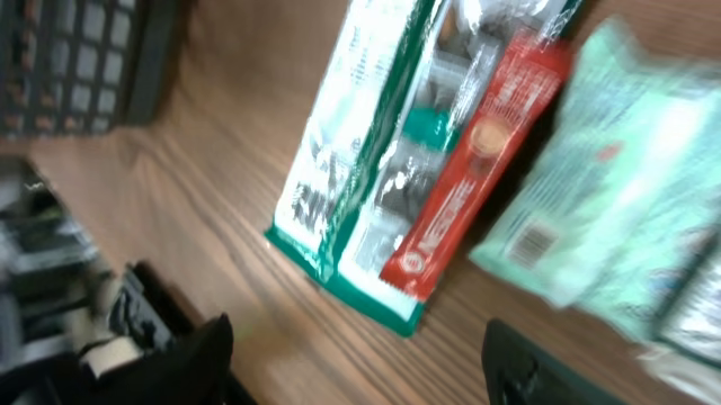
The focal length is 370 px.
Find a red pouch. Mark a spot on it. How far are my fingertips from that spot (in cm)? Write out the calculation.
Where the fingertips would meet: at (356, 335), depth ~ 9.5 cm
Red pouch: at (534, 68), depth ~ 17.5 cm
Ahead = object depth - fingertip depth = 17.5 - 9.5 = 8.0 cm
Right of the fingertips ~ 8.6 cm
Down from the fingertips ~ -9.9 cm
Distance = sqrt(ahead**2 + right**2 + down**2) = sqrt(8.0**2 + 8.6**2 + (-9.9)**2) = 15.4 cm
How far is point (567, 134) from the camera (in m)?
0.166
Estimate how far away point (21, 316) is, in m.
1.767
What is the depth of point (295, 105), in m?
0.290
